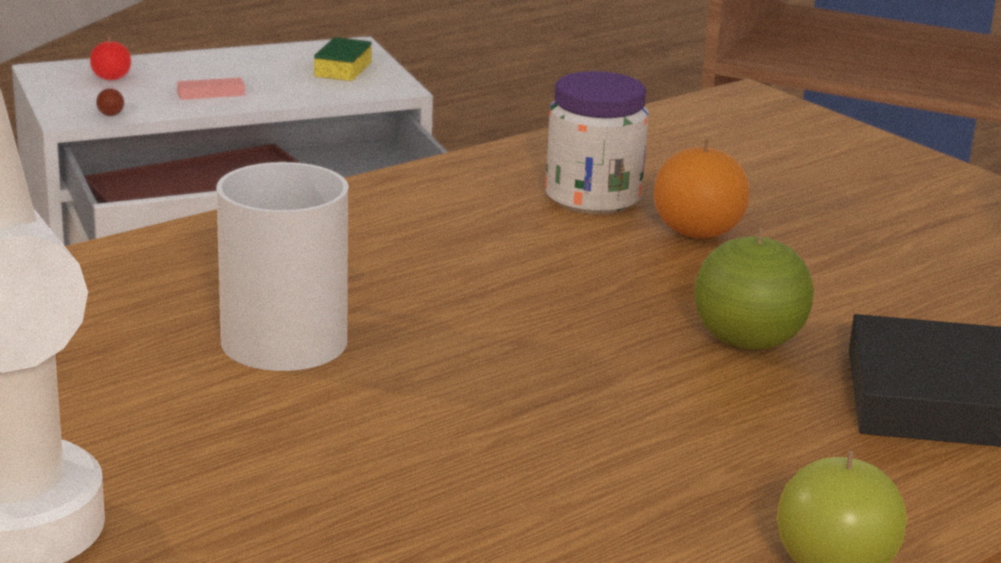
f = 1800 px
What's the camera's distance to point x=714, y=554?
0.983 metres
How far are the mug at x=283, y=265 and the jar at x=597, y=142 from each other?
0.341 metres
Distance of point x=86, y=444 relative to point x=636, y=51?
3.547 metres
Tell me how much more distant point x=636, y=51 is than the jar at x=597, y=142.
3.121 metres
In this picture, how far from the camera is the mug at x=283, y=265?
1.121 metres
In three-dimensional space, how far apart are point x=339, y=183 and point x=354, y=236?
0.190 metres
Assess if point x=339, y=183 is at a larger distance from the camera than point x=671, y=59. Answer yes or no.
no
